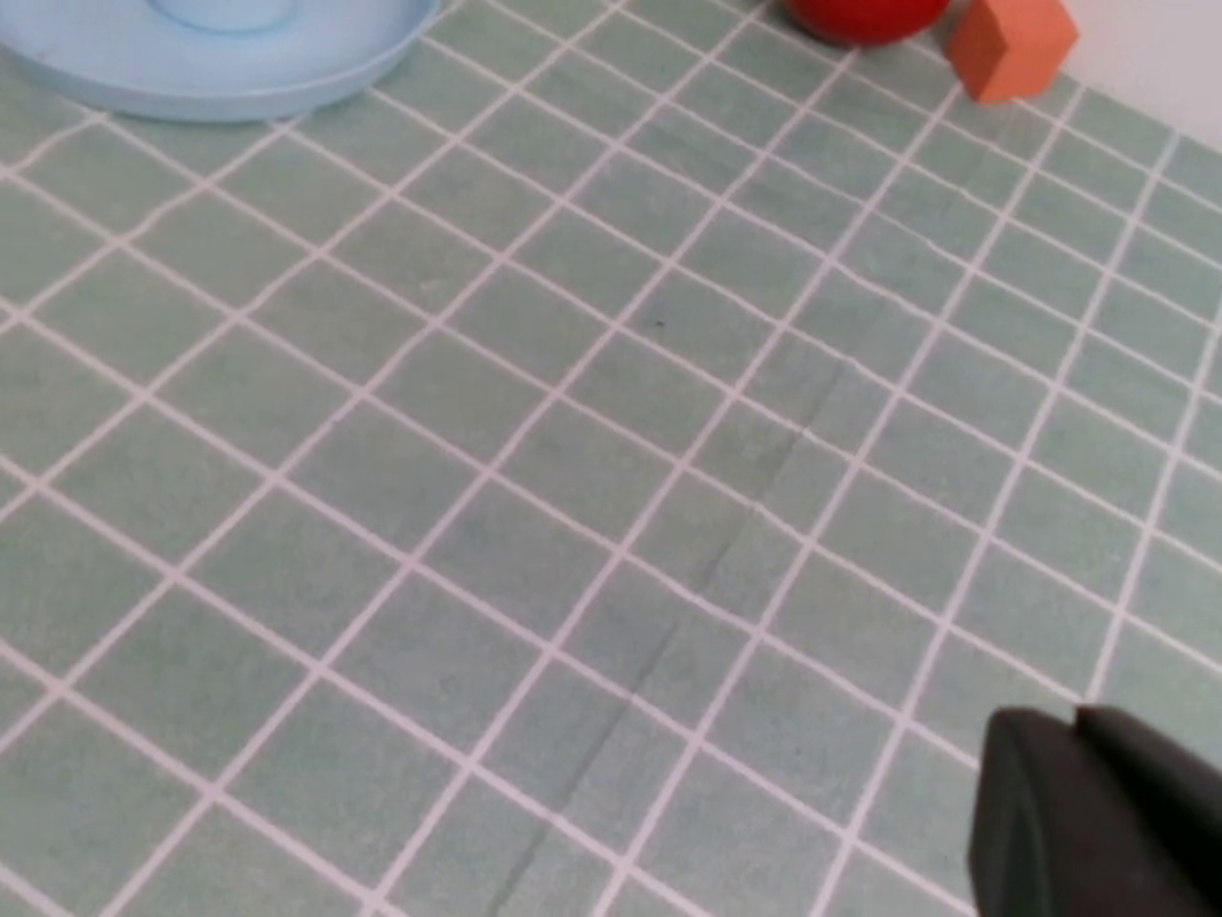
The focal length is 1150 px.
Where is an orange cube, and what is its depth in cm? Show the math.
Pixel: (1014, 41)
Edge pixels: (946, 51), (1070, 51)
Size in pixels = 1070 − 946 = 124 px
Physical size ≈ 5.1 cm
Depth = focal length × physical size / size in pixels = 1150 × 5.1 / 124 = 47.3 cm
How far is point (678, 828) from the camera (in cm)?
29.3
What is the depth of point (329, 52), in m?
0.424
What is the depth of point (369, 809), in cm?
28.0
